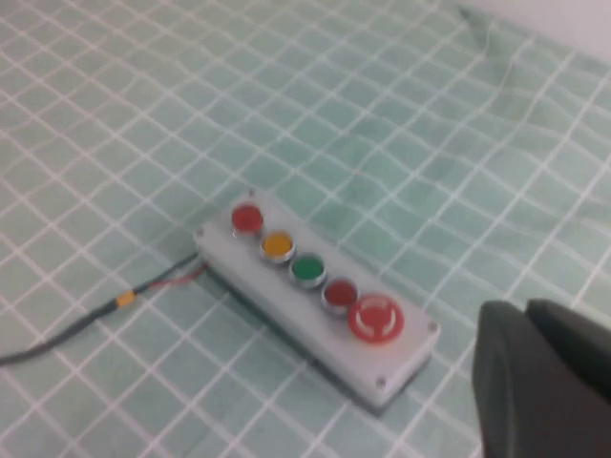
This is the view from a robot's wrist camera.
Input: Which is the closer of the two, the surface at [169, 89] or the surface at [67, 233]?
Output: surface at [67, 233]
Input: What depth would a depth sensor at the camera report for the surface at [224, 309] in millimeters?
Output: 466
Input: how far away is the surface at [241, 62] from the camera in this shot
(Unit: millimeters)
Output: 647
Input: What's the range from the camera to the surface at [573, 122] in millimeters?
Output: 568
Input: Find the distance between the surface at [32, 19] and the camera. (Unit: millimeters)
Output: 719
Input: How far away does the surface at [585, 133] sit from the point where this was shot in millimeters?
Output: 559
